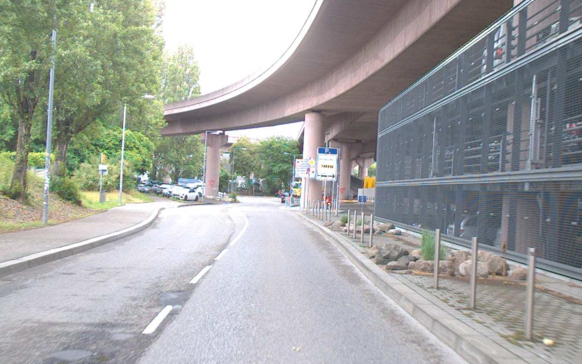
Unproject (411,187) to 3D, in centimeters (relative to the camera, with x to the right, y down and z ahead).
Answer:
(502, 21, 2942)

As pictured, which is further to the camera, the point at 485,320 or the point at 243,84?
the point at 243,84

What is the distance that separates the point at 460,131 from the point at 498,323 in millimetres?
14474

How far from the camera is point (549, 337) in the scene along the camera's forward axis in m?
7.20

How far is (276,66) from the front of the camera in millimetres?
61517

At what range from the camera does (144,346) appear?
7141 mm

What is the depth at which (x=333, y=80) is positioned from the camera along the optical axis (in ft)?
188

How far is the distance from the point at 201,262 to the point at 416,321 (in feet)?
25.5

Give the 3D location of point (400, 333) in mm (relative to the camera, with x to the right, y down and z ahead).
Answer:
(1271, 1674, 8157)

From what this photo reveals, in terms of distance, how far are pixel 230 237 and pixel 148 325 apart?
16.8 meters

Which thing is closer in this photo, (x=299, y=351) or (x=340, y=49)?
(x=299, y=351)

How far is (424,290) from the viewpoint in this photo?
420 inches

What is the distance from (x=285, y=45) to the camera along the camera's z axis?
57.0 m

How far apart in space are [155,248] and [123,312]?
10.4 metres

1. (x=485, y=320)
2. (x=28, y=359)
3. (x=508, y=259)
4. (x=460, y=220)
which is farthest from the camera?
(x=460, y=220)

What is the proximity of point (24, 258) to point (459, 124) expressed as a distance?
13.6 meters

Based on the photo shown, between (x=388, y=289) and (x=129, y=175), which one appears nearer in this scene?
(x=388, y=289)

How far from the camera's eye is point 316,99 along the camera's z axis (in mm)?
63363

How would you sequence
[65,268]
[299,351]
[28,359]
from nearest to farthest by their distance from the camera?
[28,359], [299,351], [65,268]

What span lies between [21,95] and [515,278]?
2330 centimetres

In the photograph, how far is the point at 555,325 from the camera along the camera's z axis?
8090 millimetres

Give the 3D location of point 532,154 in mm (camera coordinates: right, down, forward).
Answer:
(5400, -584, 15720)

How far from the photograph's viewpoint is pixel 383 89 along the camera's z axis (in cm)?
5033
